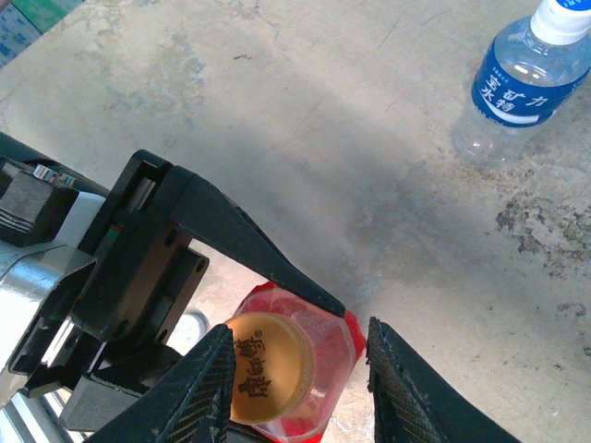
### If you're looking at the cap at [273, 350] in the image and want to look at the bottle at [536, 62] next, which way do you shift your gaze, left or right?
right

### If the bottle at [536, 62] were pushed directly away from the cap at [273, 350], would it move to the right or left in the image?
right

